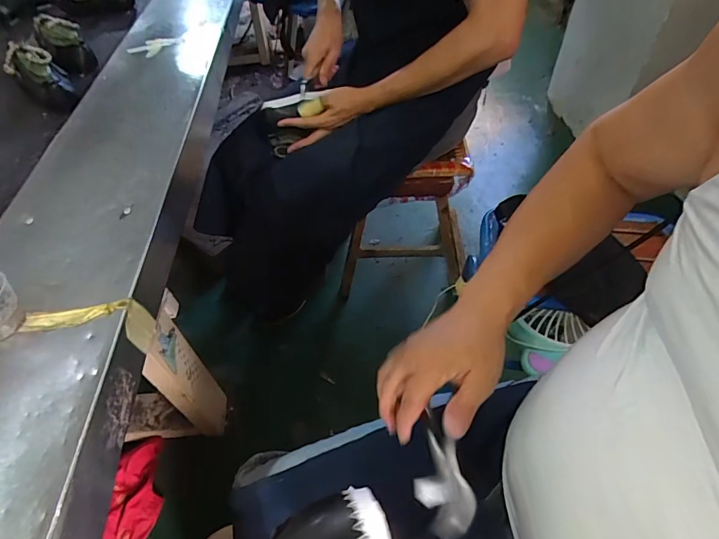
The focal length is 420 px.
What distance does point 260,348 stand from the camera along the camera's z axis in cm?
116.2

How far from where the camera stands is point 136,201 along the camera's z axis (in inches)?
20.56

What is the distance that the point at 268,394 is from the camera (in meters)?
1.073

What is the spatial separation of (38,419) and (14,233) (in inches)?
11.18

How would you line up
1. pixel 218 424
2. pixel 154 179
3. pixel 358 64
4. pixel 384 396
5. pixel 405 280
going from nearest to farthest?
pixel 384 396, pixel 154 179, pixel 218 424, pixel 358 64, pixel 405 280

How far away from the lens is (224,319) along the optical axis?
4.018 ft

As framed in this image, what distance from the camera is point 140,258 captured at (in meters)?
0.457

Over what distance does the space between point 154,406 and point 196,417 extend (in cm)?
14.7

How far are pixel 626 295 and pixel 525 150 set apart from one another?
4.159ft

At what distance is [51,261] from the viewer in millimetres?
469

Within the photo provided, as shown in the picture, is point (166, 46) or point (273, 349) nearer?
point (166, 46)

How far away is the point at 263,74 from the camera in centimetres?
215.8

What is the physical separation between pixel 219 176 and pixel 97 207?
35.6 centimetres

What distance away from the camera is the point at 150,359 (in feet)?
2.304

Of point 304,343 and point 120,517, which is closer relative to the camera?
point 120,517

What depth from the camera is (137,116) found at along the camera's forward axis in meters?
0.679

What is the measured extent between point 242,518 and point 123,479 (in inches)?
23.90

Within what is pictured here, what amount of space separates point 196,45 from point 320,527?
0.921 meters

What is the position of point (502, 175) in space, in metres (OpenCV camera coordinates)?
(0.529, -0.350, 1.625)

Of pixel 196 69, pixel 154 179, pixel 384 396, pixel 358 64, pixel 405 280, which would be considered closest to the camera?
pixel 384 396

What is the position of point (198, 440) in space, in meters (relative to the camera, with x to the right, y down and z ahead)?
(-0.393, 0.416, 0.979)

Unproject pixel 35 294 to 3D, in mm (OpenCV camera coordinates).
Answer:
(-353, 28, 430)
